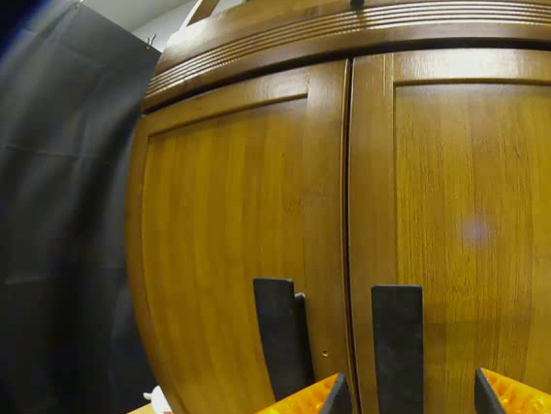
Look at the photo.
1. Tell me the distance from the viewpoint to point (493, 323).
approx. 16.0 cm
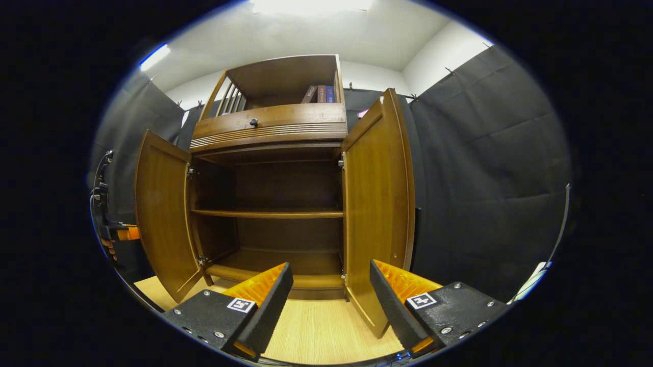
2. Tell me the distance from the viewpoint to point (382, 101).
approx. 20.8 cm
